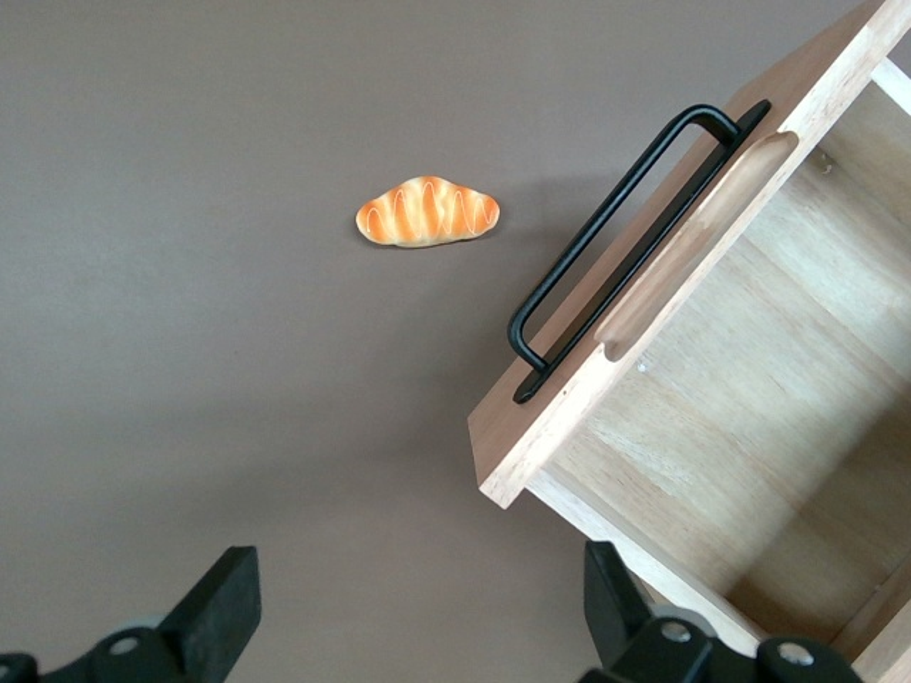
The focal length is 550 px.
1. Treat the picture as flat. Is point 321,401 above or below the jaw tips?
above
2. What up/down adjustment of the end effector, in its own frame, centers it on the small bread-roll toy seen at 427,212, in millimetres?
up: 119 millimeters
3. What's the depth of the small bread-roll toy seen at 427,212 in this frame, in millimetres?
514 millimeters
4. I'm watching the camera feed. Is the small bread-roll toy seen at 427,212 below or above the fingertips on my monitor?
above
